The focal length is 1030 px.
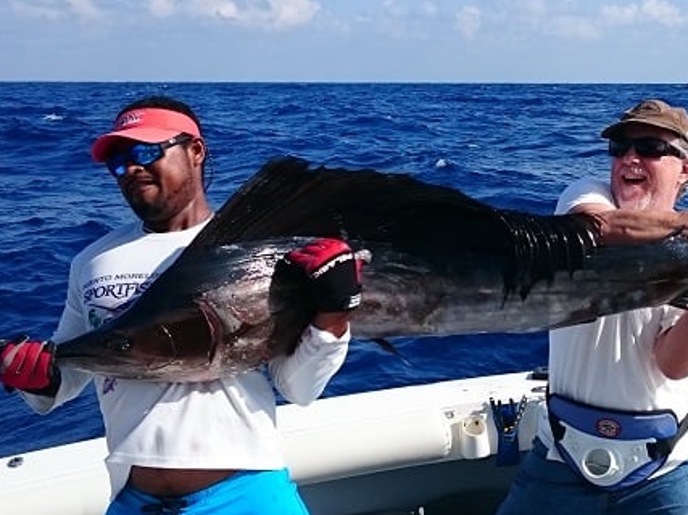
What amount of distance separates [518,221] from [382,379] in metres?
4.16

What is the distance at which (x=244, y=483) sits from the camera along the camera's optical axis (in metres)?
2.33

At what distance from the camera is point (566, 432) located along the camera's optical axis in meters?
2.88

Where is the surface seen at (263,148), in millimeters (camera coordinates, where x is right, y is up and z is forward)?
(-1324, 1803, 17242)

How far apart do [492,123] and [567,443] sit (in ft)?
74.1

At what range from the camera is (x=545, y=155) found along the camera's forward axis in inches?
628

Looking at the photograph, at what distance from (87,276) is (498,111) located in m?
29.0

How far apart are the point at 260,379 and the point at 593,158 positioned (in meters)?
13.3

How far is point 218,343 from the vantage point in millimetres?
2191

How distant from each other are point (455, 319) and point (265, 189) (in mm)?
502

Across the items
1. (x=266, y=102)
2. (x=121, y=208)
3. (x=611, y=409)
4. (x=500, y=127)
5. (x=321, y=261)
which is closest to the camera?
(x=321, y=261)

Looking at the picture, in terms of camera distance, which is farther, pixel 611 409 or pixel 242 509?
pixel 611 409

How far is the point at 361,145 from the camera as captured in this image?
1771 cm

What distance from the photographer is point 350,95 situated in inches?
1957

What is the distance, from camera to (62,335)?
245 centimetres

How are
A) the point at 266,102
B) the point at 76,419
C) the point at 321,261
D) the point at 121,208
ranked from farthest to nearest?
1. the point at 266,102
2. the point at 121,208
3. the point at 76,419
4. the point at 321,261

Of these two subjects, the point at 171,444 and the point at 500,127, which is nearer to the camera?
the point at 171,444

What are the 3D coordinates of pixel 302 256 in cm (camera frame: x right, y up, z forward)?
(-8, 0, 209)

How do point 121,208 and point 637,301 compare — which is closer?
point 637,301

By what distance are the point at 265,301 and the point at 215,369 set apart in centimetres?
18

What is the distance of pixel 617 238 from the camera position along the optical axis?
233cm

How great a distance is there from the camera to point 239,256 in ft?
7.24

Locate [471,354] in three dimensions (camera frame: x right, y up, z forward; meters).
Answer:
(0.84, -0.64, 6.76)
